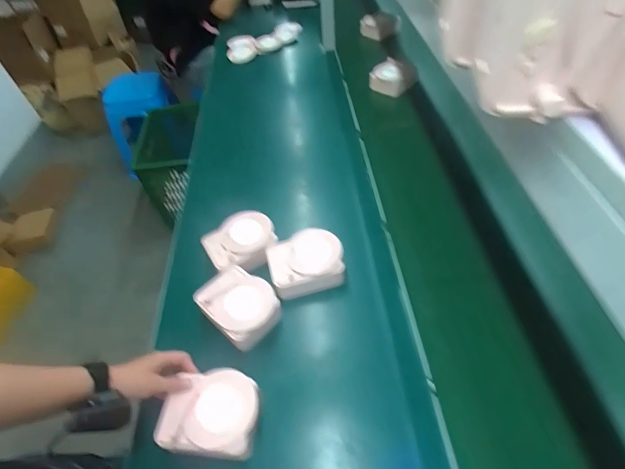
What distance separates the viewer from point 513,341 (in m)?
0.599

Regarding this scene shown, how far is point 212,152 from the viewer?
121.1 cm

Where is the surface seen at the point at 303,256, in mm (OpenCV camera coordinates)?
(-17, 39, 663)

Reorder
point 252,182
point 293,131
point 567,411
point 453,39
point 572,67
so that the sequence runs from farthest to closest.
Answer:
1. point 252,182
2. point 293,131
3. point 567,411
4. point 453,39
5. point 572,67

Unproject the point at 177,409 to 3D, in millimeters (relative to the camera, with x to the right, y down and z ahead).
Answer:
(-186, 242, 513)

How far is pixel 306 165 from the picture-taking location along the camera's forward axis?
1242mm

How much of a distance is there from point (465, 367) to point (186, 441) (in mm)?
434

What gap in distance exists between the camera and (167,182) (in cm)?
161.6

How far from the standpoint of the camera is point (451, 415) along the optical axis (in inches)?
23.06

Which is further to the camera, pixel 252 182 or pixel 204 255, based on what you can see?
pixel 204 255

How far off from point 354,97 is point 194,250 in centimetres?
79.8

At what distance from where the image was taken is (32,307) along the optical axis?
1484 mm

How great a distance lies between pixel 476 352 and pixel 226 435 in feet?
1.333

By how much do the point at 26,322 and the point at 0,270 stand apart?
256 millimetres

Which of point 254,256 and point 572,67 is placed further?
point 254,256

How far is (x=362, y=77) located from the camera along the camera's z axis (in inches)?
47.89

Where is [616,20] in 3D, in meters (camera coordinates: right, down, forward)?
(0.128, -0.090, 0.156)

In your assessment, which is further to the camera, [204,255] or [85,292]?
[85,292]

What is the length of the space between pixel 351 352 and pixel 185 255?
3.162 ft

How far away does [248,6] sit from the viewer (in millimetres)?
1809

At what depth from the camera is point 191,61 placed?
6.045ft

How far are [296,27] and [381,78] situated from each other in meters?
0.615

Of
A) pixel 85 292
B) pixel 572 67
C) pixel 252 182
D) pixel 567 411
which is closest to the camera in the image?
pixel 572 67
